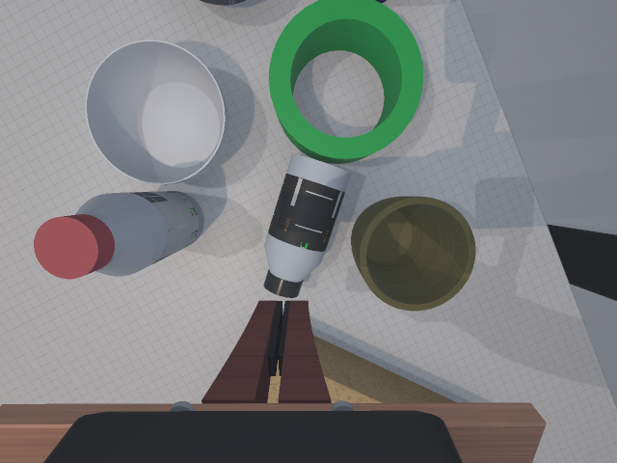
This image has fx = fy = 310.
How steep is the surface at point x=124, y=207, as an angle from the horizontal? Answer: 64 degrees
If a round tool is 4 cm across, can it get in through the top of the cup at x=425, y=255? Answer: Yes
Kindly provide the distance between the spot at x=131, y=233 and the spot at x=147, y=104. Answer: 13 cm
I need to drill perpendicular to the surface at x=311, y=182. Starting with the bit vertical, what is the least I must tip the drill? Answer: 8 degrees
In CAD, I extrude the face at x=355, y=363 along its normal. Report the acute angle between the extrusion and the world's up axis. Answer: 90 degrees
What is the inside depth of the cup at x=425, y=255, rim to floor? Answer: 8 cm
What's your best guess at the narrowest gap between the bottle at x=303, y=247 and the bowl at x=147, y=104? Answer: 5 cm
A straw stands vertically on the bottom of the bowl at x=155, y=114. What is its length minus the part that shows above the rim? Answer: 4 cm
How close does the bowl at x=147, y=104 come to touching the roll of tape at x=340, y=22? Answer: 3 cm
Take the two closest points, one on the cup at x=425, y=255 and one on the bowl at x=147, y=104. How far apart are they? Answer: 11 cm
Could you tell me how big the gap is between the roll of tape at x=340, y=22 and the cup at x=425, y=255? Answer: 3 cm
